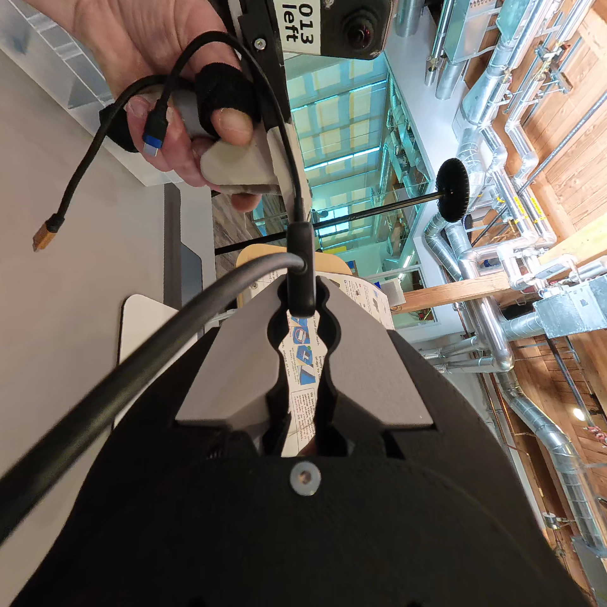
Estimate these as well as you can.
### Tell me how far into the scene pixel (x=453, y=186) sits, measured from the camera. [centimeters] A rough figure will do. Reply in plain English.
The camera is 166 centimeters from pixel (x=453, y=186).

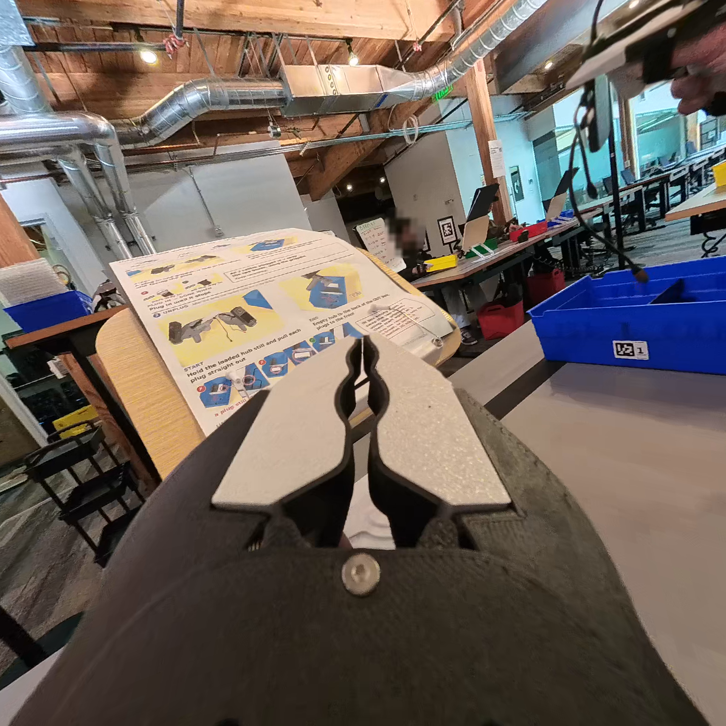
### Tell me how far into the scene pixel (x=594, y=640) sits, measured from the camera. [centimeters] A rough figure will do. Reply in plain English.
The camera is 4 centimeters from pixel (x=594, y=640).

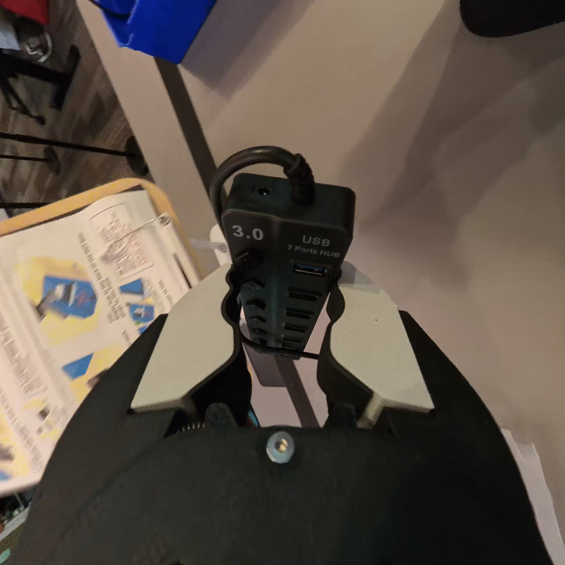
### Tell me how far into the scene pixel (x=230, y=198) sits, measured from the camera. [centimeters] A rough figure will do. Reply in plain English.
The camera is 8 centimeters from pixel (x=230, y=198).

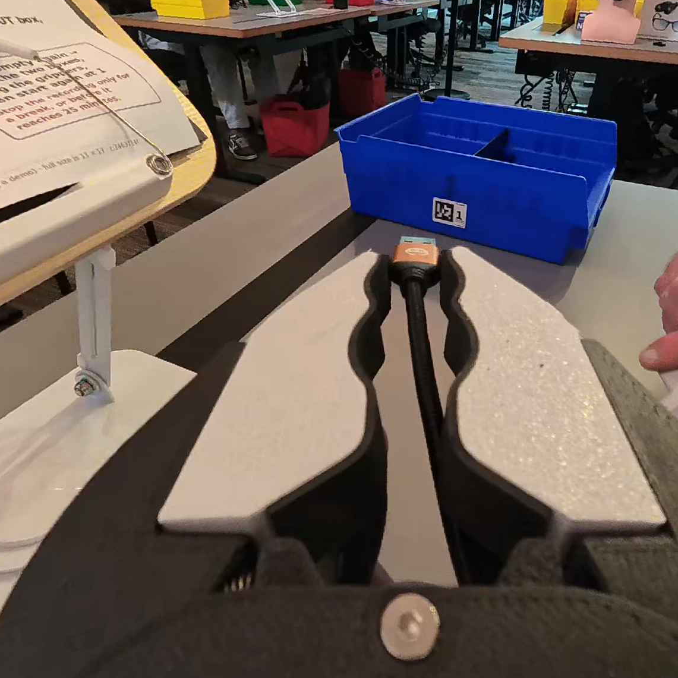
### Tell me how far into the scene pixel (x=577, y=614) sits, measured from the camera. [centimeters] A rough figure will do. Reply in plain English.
The camera is 5 centimeters from pixel (x=577, y=614).

